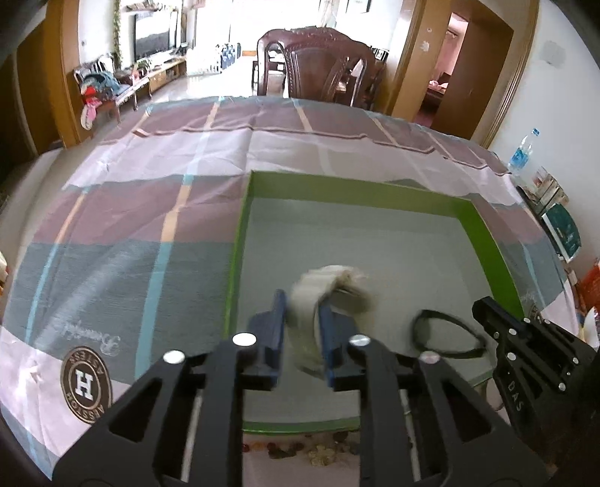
pixel (124, 107) depth = 213 centimetres
pixel (156, 96) depth = 249 centimetres
direct distance pixel (471, 179)–pixel (227, 118) = 57 centimetres
greater camera distance (pixel (462, 80), pixel (227, 118)) = pixel (462, 80)
lens-to-pixel (211, 211) distance = 26 centimetres
depth reading for pixel (306, 221) = 25 centimetres
pixel (471, 179) depth = 43 centimetres
